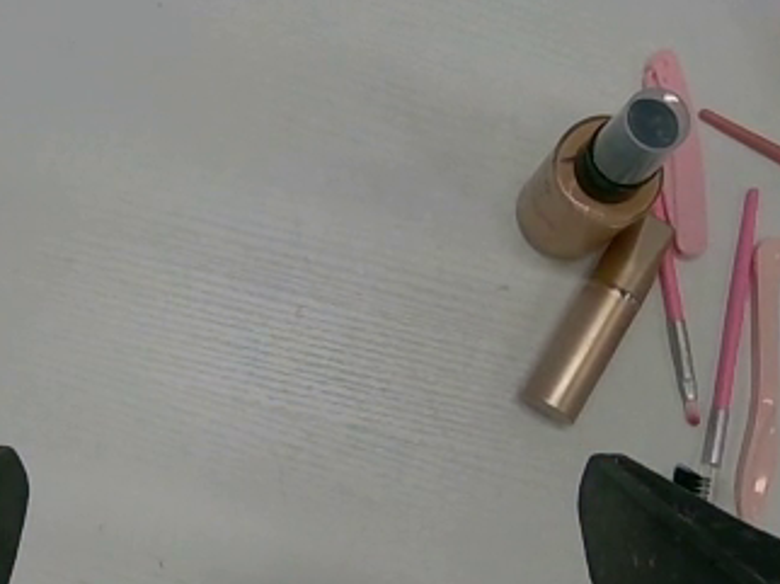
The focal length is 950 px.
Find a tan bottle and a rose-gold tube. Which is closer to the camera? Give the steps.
Tan bottle: pixel (597, 182), depth: about 28.4 cm
Rose-gold tube: pixel (606, 304), depth: about 32.6 cm
Comparison: 28.4 < 32.6
Closer: tan bottle
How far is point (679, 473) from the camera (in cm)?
33.6
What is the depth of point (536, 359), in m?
0.34
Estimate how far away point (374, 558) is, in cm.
33.0
